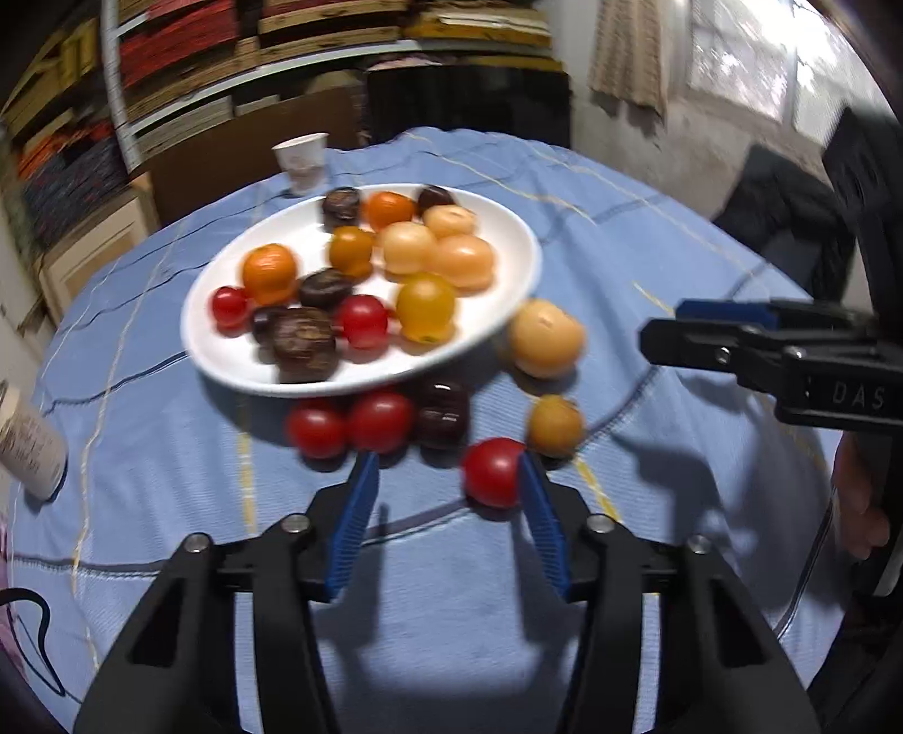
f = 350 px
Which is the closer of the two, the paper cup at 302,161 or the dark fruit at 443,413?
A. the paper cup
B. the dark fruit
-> B. the dark fruit
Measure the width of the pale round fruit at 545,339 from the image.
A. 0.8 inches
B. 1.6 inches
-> B. 1.6 inches
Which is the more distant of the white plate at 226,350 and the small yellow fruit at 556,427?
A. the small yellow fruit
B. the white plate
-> B. the white plate
